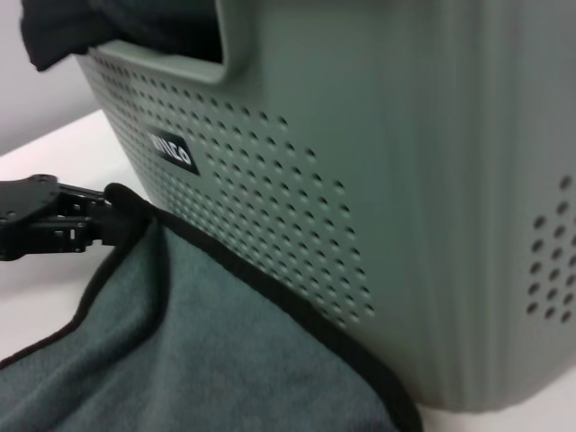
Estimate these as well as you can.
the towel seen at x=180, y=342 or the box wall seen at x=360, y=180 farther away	The towel.
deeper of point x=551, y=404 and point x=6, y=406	Point x=6, y=406.
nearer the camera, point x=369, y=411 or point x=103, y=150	Point x=369, y=411.
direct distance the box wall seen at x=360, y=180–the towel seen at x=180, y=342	18.2cm.
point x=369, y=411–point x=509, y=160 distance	14.8cm.
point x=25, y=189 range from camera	39.5cm.
